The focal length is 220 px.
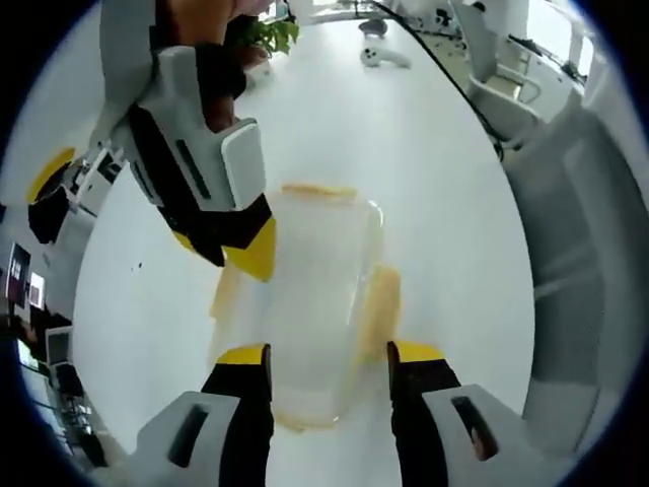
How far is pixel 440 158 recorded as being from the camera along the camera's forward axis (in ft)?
0.826

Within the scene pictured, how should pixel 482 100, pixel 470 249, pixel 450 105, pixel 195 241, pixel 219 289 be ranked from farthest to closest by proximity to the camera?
pixel 482 100
pixel 450 105
pixel 219 289
pixel 470 249
pixel 195 241

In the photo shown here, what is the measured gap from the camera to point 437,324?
17.7 centimetres

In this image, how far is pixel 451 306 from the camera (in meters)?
0.180

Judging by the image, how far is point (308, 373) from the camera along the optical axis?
0.585ft

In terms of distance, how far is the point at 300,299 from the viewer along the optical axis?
8.28 inches

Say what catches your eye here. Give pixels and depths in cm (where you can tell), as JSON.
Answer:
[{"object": "game controller", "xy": [384, 55]}, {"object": "clear plastic food container", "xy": [309, 303]}, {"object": "yellow latch", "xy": [378, 303]}, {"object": "white table", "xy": [426, 172], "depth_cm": 24.6}]

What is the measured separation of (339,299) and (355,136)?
0.235m

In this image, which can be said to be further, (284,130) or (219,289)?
(284,130)

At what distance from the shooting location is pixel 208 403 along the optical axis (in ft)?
0.156

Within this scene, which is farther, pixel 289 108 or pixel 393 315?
pixel 289 108

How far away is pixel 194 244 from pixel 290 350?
0.135 m

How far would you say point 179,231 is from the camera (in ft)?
0.368

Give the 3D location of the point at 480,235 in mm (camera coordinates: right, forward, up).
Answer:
(169, 200, 10)

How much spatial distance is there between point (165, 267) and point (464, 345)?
0.406 m

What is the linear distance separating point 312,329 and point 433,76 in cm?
58.3

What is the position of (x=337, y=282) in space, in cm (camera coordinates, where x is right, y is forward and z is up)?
(0.7, 21.1, -3.7)

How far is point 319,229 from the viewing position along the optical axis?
0.239 meters
